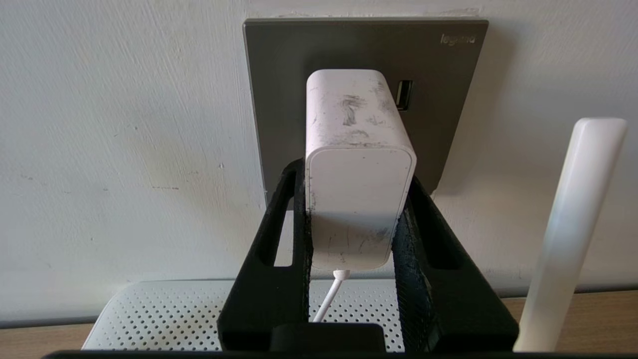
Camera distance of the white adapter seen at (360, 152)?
3.4 in
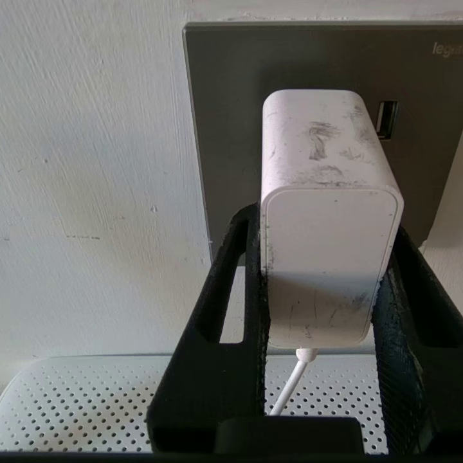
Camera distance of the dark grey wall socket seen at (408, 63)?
4.8 in
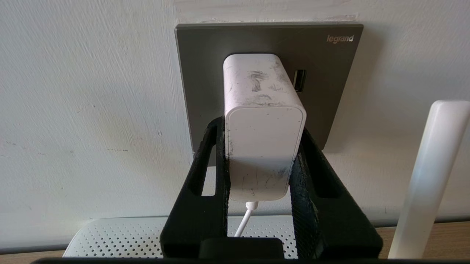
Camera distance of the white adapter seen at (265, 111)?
3.4 in
